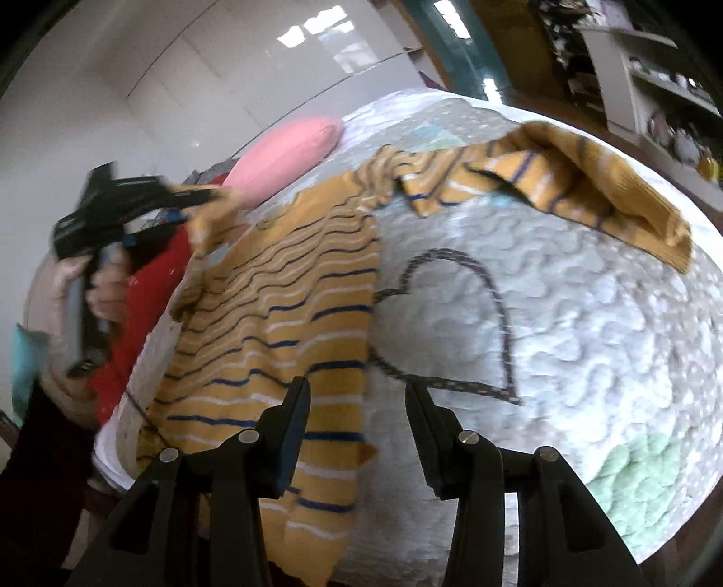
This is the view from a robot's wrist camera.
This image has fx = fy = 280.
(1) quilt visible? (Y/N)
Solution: Y
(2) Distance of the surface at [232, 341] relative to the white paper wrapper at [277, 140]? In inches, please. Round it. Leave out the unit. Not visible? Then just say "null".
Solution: null
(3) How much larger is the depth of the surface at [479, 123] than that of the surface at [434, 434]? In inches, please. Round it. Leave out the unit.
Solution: 9
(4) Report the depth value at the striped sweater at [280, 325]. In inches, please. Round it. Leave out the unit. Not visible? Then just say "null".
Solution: 10
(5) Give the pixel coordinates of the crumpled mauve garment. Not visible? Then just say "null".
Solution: null
